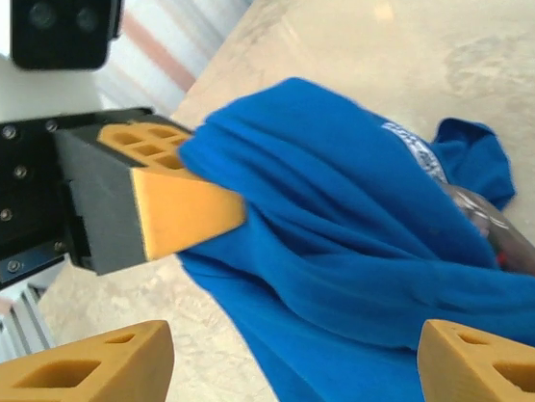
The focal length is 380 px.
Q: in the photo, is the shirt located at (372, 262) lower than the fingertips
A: No.
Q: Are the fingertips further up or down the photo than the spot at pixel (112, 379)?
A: The fingertips are further up in the photo.
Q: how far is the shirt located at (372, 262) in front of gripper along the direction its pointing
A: Along where the gripper points, the separation between its tips and the shirt located at (372, 262) is 1.4 inches.
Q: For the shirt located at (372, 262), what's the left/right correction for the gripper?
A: The side-to-side move that centers the gripper on the shirt located at (372, 262) is 1.0 inches to the right.
